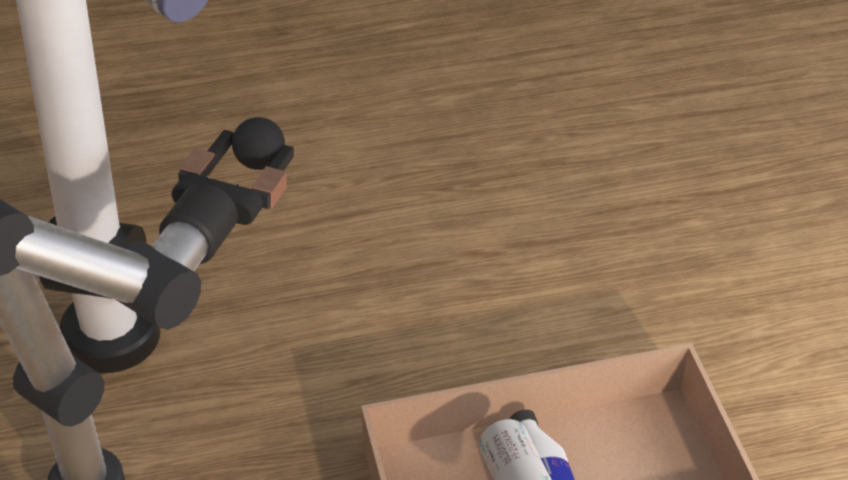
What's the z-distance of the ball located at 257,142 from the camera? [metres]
The ball located at 257,142 appears at a camera distance of 1.52 m.

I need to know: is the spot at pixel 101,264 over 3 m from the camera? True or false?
False

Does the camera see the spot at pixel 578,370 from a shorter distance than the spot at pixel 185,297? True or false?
False

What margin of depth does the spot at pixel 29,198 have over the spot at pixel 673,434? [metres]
The depth offset of the spot at pixel 29,198 relative to the spot at pixel 673,434 is 0.28 m.

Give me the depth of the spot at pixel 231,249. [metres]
The depth at the spot at pixel 231,249 is 1.84 m.

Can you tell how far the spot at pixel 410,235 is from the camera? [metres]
The spot at pixel 410,235 lies at roughly 1.86 m from the camera.

